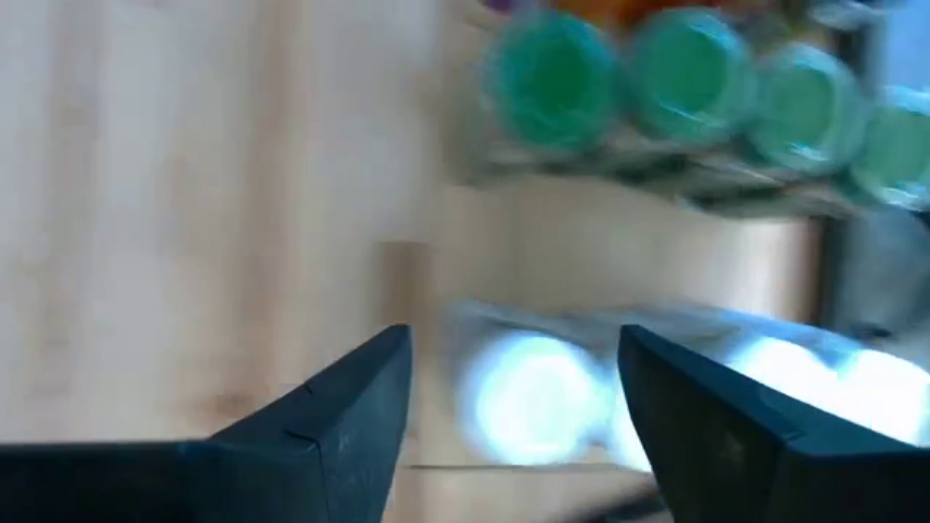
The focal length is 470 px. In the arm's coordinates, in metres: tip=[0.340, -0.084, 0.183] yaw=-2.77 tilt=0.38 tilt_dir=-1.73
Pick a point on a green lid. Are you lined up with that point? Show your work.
Green lid: pixel (692, 73)
Going straight down, the gripper lands at: (439, 286)
Offset right in the picture ≈ 0.071 m
Offset up in the picture ≈ 0.081 m
Picture right, in the arm's axes = (cos(yaw), sin(yaw)) = (cos(-2.77), sin(-2.77)) = (-0.932, -0.363)
Picture up, in the arm's axes = (-sin(yaw), cos(yaw)) = (0.363, -0.932)
Move = offset right × picture right + offset up × picture up = 0.071 × (-0.932, -0.363) + 0.081 × (0.363, -0.932) = (-0.037, -0.101) m
Goal = tip + move = (0.340, -0.084) + (-0.037, -0.101) = (0.303, -0.185) m
Length of the move = √((-0.037)² + (-0.101)²) = 0.108 m
Lined up (within 0.02 m)? 0.108 ≥ 0.02, so no
